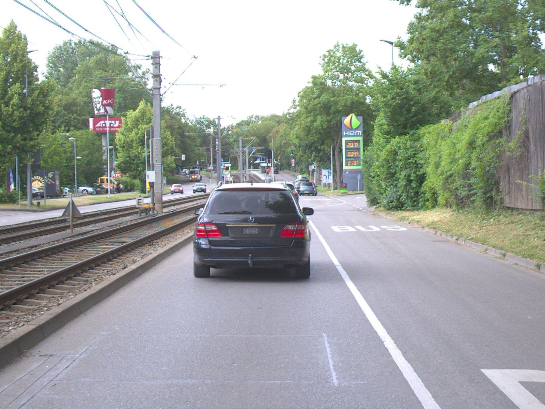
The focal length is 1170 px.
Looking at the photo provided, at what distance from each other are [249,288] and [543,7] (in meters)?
34.6

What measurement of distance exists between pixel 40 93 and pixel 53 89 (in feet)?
3.11

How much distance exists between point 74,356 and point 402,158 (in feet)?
131

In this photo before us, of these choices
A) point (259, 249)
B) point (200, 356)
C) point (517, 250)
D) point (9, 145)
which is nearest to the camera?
point (200, 356)

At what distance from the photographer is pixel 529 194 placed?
29757mm

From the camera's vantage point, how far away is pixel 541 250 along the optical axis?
858 inches

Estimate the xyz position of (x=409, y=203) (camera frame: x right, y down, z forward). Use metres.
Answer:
(5.86, -0.05, 49.68)

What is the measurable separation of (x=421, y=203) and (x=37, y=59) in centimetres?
3642

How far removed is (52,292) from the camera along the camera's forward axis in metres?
15.3

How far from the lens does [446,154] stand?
1534 inches

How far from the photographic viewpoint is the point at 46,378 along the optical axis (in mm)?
8870

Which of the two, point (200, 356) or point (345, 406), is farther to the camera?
point (200, 356)

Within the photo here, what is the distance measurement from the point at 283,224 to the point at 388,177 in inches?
1418

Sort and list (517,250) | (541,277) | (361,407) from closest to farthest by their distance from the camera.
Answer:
(361,407), (541,277), (517,250)

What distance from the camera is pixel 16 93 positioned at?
76776 millimetres

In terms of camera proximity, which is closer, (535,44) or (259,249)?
(259,249)

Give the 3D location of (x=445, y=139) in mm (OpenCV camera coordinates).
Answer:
(6540, -2439, 44176)

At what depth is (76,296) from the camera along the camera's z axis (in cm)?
1462

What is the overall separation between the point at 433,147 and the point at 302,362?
126 ft

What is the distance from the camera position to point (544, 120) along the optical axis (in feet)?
91.4

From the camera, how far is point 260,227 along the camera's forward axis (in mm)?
16426

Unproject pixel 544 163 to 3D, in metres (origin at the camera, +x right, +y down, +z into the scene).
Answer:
(6.54, -0.99, 27.97)

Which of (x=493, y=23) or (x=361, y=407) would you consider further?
(x=493, y=23)
